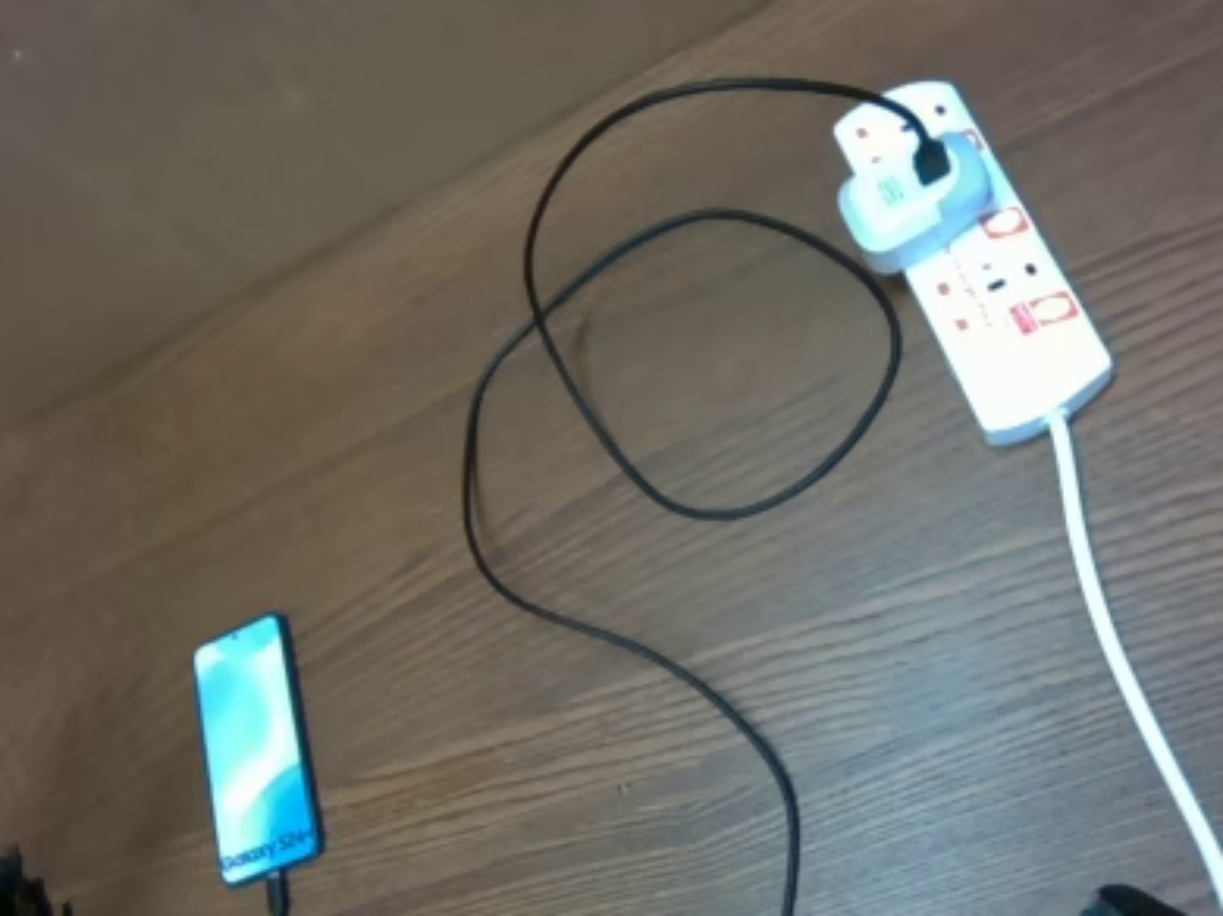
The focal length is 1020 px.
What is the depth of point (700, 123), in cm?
62.8
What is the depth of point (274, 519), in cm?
68.8
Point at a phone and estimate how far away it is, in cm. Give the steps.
Pixel: (249, 685)
Opposite edges: (239, 629), (274, 874)
Size in the image = sqrt((274 - 239)**2 + (874 - 629)**2) = 247 px
Real size ~ 15.9 cm
Depth = focal length * real size / size in the image = 1020 * 15.9 / 247 = 65.7 cm
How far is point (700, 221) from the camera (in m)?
0.609
